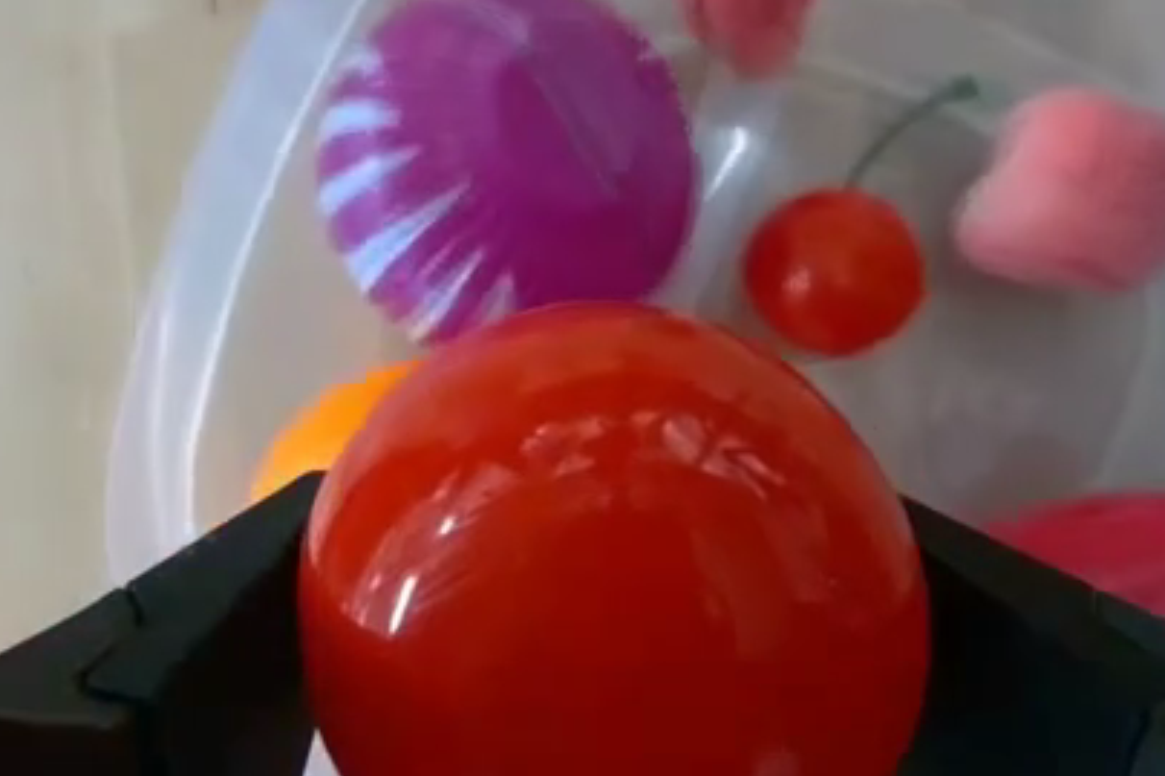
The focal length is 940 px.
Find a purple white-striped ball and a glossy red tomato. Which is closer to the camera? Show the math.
Purple white-striped ball: at (508, 162), depth ≈ 11.4 cm
Glossy red tomato: at (615, 595), depth ≈ 6.8 cm
Comparison: 6.8 < 11.4
Closer to the camera: glossy red tomato
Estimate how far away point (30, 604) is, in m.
0.171
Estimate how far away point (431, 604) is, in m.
0.069
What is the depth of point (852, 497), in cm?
7.2
